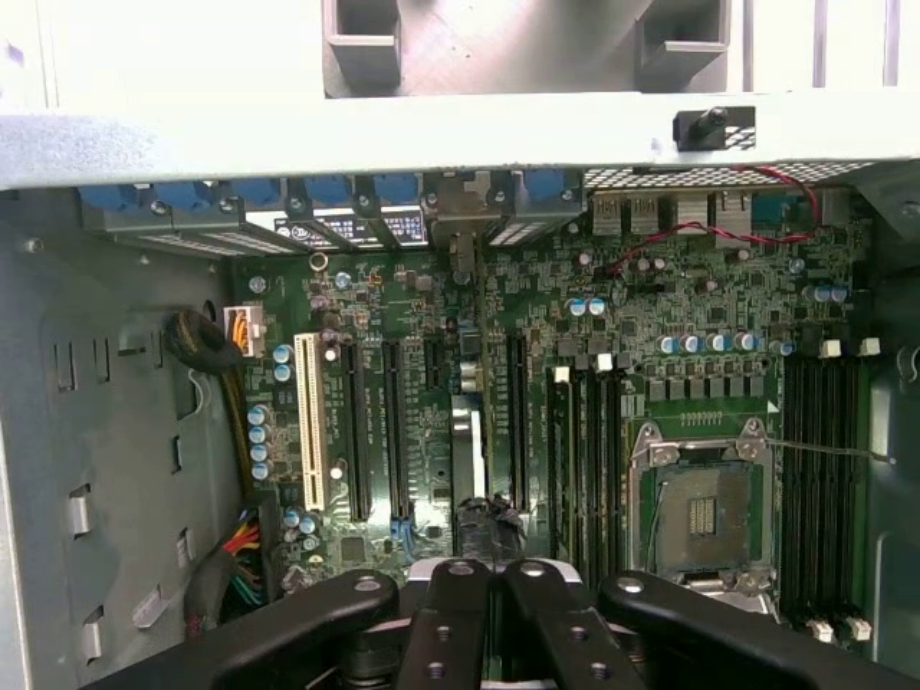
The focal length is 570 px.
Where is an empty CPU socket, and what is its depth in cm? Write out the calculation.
Position in the image: (703, 511)
Edges: (638, 502), (771, 502)
Span in pixels = 771 - 638 = 133 px
Actual span ≈ 7.1 cm
Depth = focal length · actual span / span in pixels = 570 · 7.1 / 133 = 30.4 cm
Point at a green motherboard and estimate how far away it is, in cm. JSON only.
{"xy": [692, 309], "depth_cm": 28.6}
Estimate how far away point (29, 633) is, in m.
0.143
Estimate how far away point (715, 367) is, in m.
0.288
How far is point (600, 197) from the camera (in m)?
0.254
